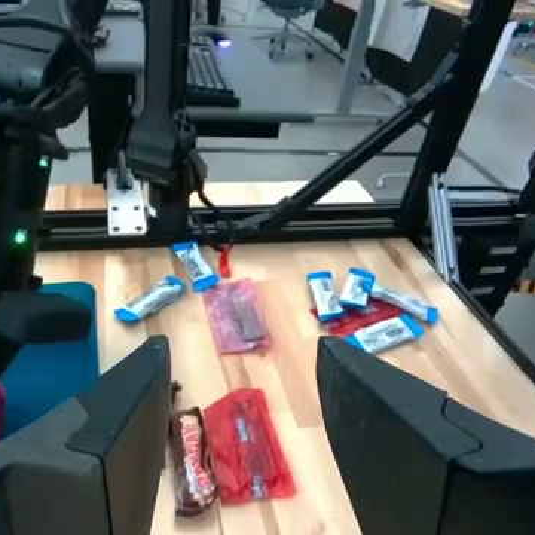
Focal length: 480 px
How long is the red packet at (251, 470) physically (cm)? Number only.
10.2
Is the red packet at (251, 470) or is the pink packet at (232, 303) the farther one from the camera?
pink packet
How much is the width of the red packet at (251, 470) (cm)? Number only.
6.3
Is the breadth of the pink packet at (232, 303) smaller than 10 centimetres?
Yes
